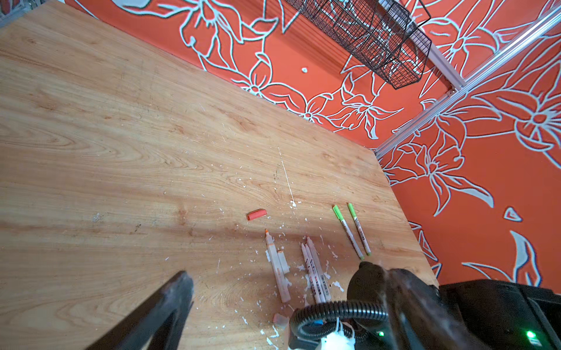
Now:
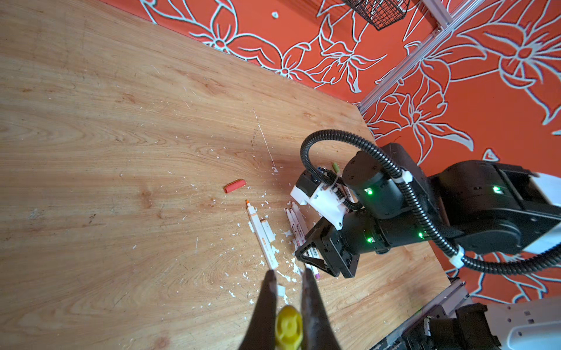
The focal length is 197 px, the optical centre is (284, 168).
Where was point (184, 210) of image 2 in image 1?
[211, 231]
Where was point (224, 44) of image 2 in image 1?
[258, 89]
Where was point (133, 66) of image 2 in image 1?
[185, 103]
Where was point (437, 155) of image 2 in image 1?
[455, 208]
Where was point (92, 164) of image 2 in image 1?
[144, 181]
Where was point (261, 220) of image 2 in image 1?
[277, 251]
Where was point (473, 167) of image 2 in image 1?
moved
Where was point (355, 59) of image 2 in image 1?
[373, 110]
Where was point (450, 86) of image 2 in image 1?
[466, 142]
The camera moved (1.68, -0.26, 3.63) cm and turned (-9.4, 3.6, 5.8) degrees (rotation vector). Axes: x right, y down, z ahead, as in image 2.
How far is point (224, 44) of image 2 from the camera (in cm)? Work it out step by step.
Match in image 1: (258, 89)
Lens distortion: small, but non-square pixels can throw off triangulation
Estimated depth ≈ 58.0 cm
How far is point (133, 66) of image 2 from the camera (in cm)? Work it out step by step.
Match in image 1: (185, 103)
Lens distortion: small, but non-square pixels can throw off triangulation
Estimated depth ≈ 38.2 cm
